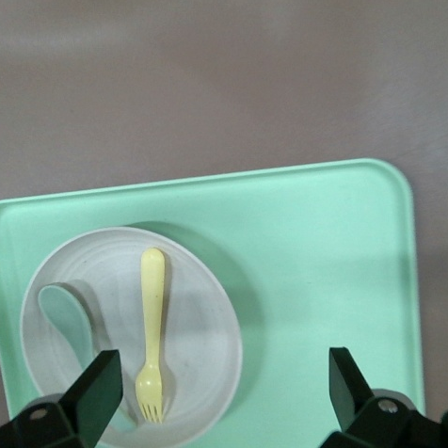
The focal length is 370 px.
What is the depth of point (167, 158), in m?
0.308
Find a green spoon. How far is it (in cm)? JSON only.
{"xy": [60, 306], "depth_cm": 31.6}
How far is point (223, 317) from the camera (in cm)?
30.9
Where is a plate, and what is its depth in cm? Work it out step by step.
Pixel: (98, 262)
Edge pixels: (41, 264), (225, 409)
Size in pixels = √((225 − 41)² + (409 − 264)²) = 234 px
Actual size ≈ 19.5 cm
Depth = focal length × actual size ÷ size in pixels = 370 × 19.5 ÷ 234 = 30.8 cm
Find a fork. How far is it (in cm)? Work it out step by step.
Pixel: (148, 384)
Edge pixels: (148, 420), (151, 248)
Size in pixels = √((151 − 148)² + (420 − 248)²) = 172 px
Actual size ≈ 15.6 cm
Depth = focal length × actual size ÷ size in pixels = 370 × 15.6 ÷ 172 = 33.6 cm
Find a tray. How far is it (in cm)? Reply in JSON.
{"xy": [307, 246], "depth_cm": 29.5}
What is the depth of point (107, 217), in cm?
31.9
